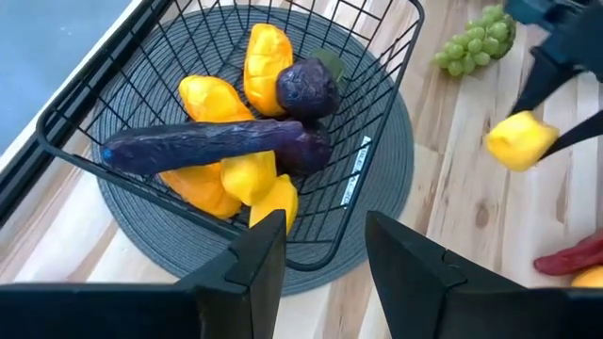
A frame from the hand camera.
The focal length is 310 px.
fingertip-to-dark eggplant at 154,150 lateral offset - Left 0.13 m.
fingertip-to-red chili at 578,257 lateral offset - Right 0.30 m.
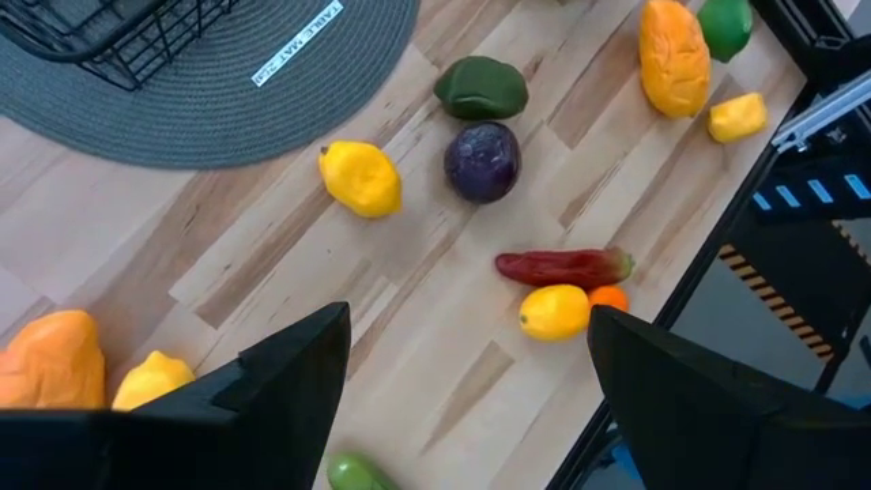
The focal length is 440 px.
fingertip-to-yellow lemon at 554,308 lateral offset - Right 0.09 m.
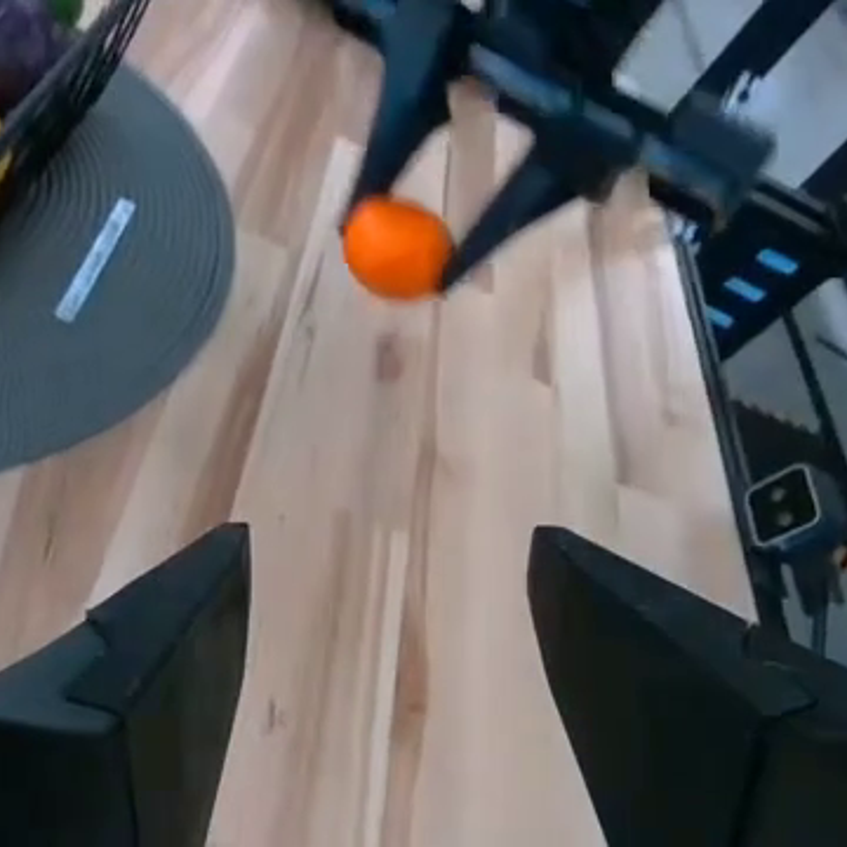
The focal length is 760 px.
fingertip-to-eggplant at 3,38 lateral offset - Left 0.15 m.
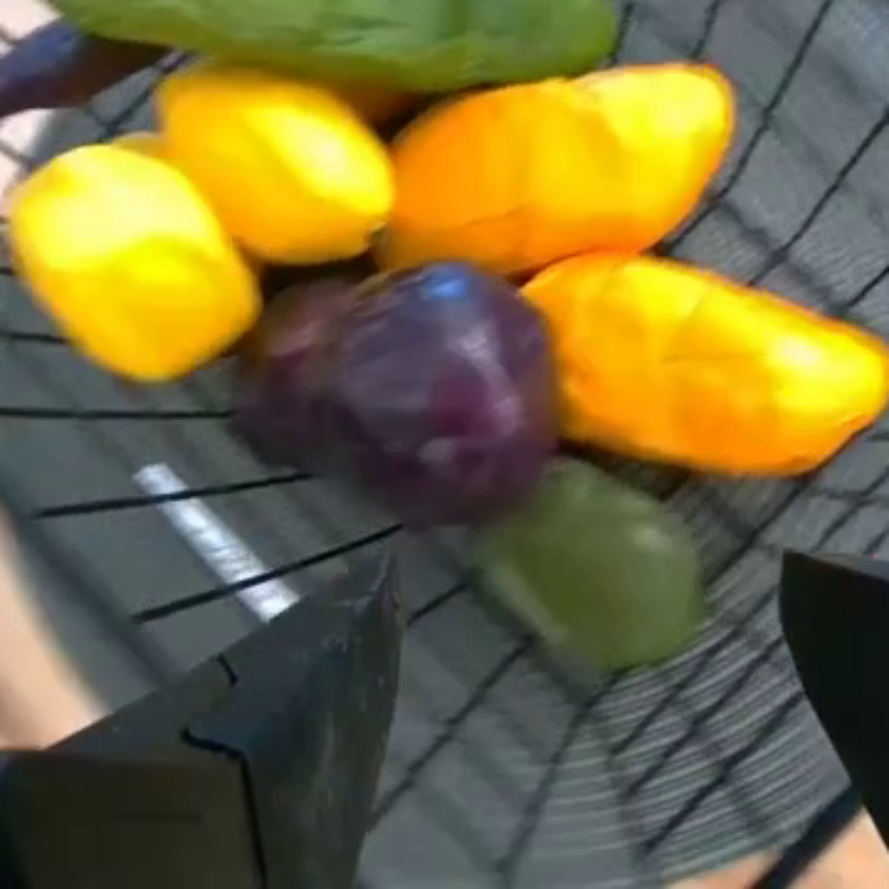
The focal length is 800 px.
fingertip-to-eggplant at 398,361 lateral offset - Left 0.04 m.
